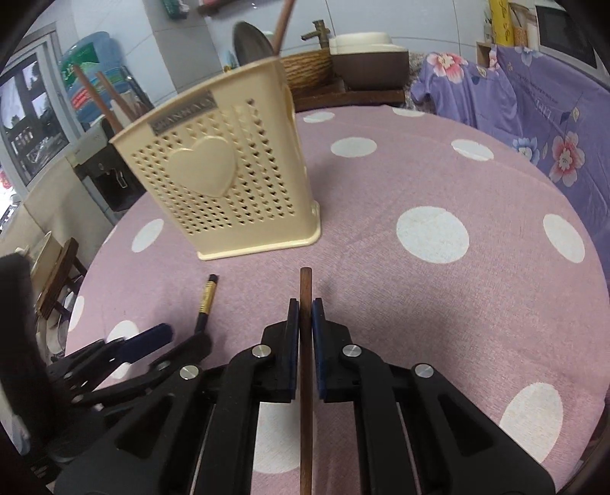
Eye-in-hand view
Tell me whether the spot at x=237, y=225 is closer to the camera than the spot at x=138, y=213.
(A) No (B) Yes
B
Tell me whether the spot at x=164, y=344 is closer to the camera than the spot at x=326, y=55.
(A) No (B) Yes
B
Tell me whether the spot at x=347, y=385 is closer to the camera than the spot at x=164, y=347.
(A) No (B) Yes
B
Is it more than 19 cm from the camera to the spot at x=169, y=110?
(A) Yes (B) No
B
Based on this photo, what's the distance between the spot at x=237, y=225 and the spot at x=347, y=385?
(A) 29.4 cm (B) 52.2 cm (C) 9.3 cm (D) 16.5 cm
D
